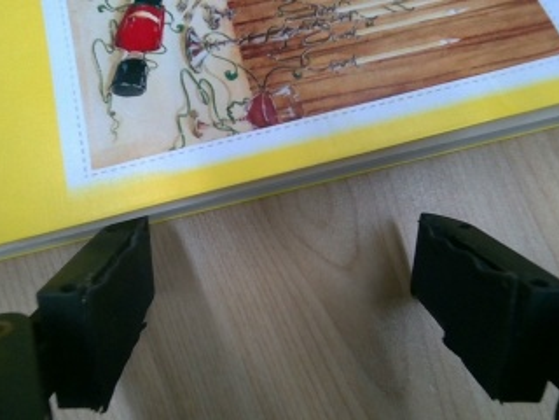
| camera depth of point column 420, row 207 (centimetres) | 11.3 |
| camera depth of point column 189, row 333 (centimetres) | 10.5 |
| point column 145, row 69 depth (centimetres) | 10.7 |
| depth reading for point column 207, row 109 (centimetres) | 10.6 |
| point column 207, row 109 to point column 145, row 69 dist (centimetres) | 2.2 |
